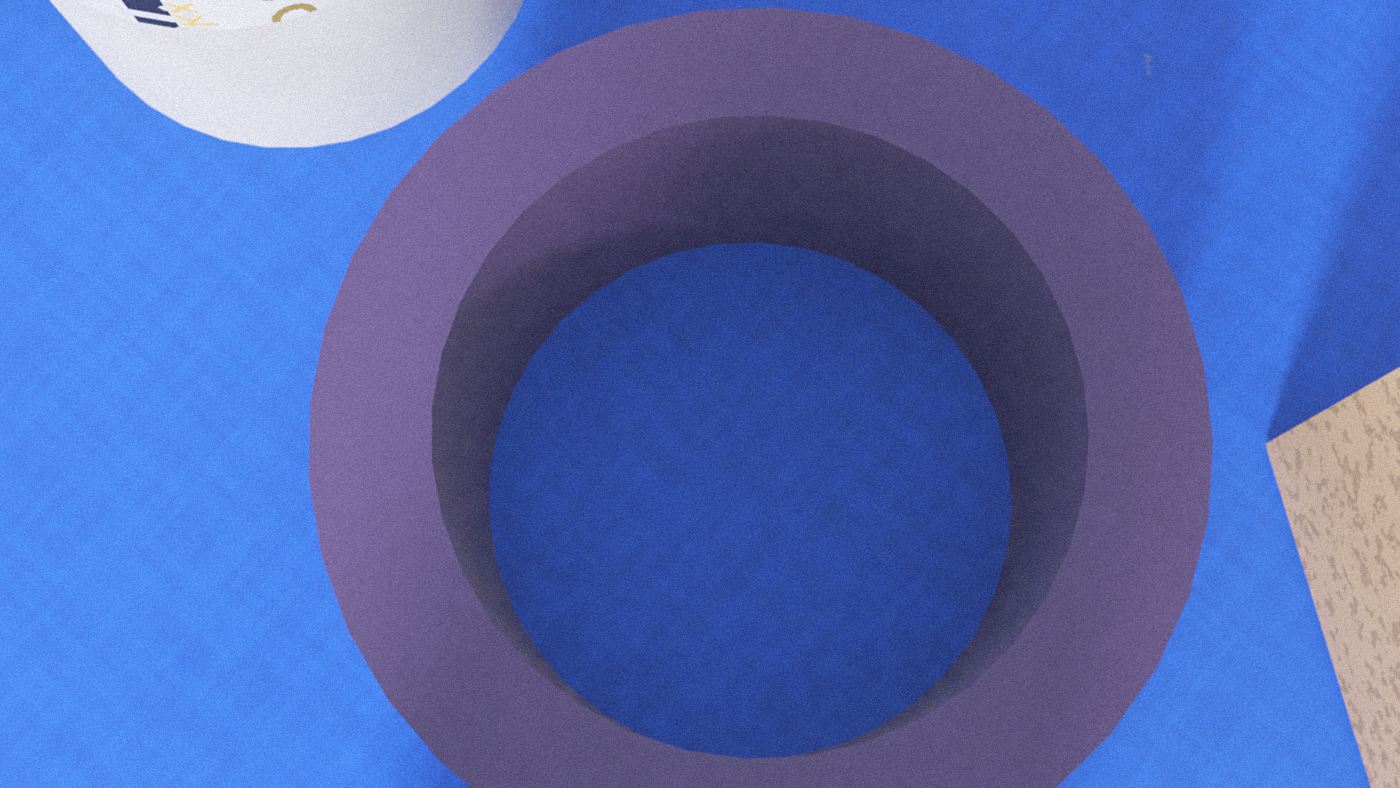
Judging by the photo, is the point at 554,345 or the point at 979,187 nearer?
the point at 979,187

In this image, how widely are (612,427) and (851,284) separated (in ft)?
0.14

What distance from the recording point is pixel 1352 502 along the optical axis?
8.02 inches

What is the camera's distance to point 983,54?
0.24 m

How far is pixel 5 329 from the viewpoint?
0.23 metres

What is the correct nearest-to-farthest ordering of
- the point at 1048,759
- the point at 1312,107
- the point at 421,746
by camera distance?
1. the point at 1048,759
2. the point at 421,746
3. the point at 1312,107

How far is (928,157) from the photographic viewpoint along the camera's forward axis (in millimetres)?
189

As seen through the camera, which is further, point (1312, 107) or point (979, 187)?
point (1312, 107)

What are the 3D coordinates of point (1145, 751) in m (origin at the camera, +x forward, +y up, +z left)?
(0.219, -0.050, -0.062)

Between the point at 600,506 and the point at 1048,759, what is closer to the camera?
the point at 1048,759

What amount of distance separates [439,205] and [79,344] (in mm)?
78

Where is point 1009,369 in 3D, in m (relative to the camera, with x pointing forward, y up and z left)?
(0.214, 0.003, -0.042)

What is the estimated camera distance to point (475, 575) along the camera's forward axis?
0.625 ft

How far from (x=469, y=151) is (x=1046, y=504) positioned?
0.09 metres

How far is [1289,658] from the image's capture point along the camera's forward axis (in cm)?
22.2

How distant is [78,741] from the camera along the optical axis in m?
0.22

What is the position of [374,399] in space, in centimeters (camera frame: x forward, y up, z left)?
(18.2, -0.1, 3.8)

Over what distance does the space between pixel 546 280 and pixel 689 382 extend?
0.098ft

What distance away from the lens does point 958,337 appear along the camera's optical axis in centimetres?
23.0

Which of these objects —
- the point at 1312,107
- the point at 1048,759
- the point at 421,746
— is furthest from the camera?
the point at 1312,107

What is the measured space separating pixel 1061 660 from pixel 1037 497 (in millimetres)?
37

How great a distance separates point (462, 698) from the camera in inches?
6.87

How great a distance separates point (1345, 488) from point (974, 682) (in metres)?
0.07
